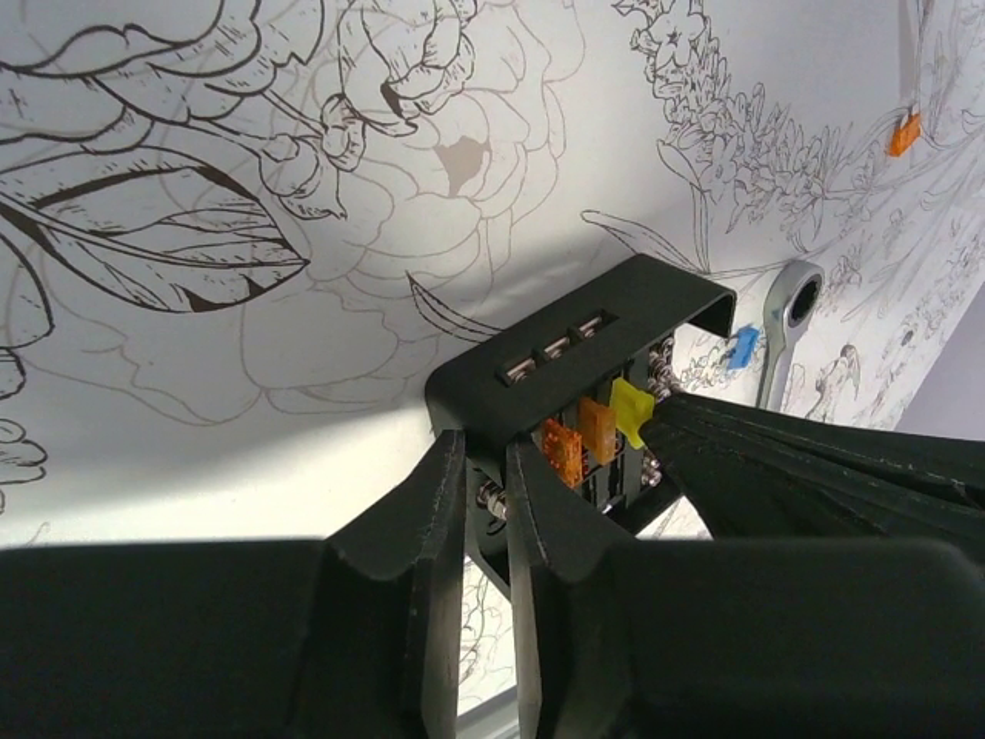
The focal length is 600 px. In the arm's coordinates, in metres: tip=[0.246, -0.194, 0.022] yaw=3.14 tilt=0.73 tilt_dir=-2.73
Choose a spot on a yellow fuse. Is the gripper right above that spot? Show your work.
Yellow fuse: pixel (631, 404)
Going straight down, the gripper lands at: (467, 444)
Gap right in the image ~ 0.046 m
Gap up in the image ~ -0.002 m
Image right, in the arm's axes = (cos(yaw), sin(yaw)) = (cos(3.14), sin(3.14)) = (-1.000, 0.002)
Image up, in the arm's axes = (-sin(yaw), cos(yaw)) = (-0.002, -1.000)
Move = gap right * image right + gap up * image up = 0.046 * (-1.000, 0.002) + (-0.002) * (-0.002, -1.000) = (-0.046, 0.002) m
Target = tip + move = (0.246, -0.194) + (-0.046, 0.002) = (0.200, -0.192) m
Distance to move = sqrt((-0.046)**2 + 0.002**2) = 0.046 m
Lined up (within 0.02 m)? 0.046 >= 0.02, so no
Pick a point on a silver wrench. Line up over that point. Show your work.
Silver wrench: pixel (791, 299)
Going straight down, the gripper lands at: (467, 444)
Gap right in the image ~ 0.181 m
Gap up in the image ~ -0.024 m (measured parallel to the ground, though from here the point appears above the landing spot)
Image right, in the arm's axes = (cos(yaw), sin(yaw)) = (cos(3.14), sin(3.14)) = (-1.000, 0.002)
Image up, in the arm's axes = (-sin(yaw), cos(yaw)) = (-0.002, -1.000)
Move = gap right * image right + gap up * image up = 0.181 * (-1.000, 0.002) + (-0.024) * (-0.002, -1.000) = (-0.181, 0.024) m
Target = tip + move = (0.246, -0.194) + (-0.181, 0.024) = (0.065, -0.170) m
Distance to move = sqrt((-0.181)**2 + 0.024**2) = 0.183 m
Lined up before moving (within 0.02 m)? 0.183 >= 0.02, so no
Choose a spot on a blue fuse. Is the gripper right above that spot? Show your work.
Blue fuse: pixel (741, 354)
Going straight down, the gripper lands at: (467, 444)
Gap right in the image ~ 0.165 m
Gap up in the image ~ -0.050 m (measured parallel to the ground, though from here the point appears above the landing spot)
Image right, in the arm's axes = (cos(yaw), sin(yaw)) = (cos(3.14), sin(3.14)) = (-1.000, 0.002)
Image up, in the arm's axes = (-sin(yaw), cos(yaw)) = (-0.002, -1.000)
Move = gap right * image right + gap up * image up = 0.165 * (-1.000, 0.002) + (-0.050) * (-0.002, -1.000) = (-0.165, 0.050) m
Target = tip + move = (0.246, -0.194) + (-0.165, 0.050) = (0.081, -0.144) m
Distance to move = sqrt((-0.165)**2 + 0.050**2) = 0.172 m
Lined up (within 0.02 m)? 0.172 >= 0.02, so no
